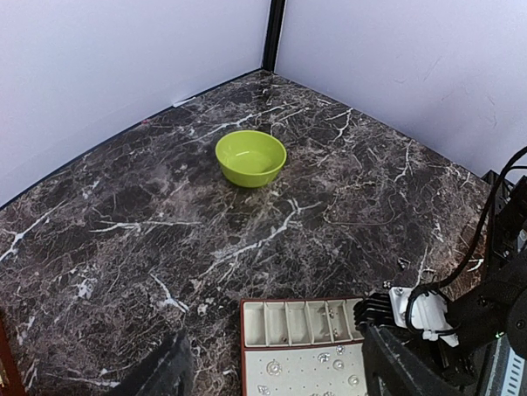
Aligning the TCP with the bowl near (250, 156) requires a shift to the left.
The approach-axis offset between the TCP and the bowl near (250, 156) is 43.6 cm.
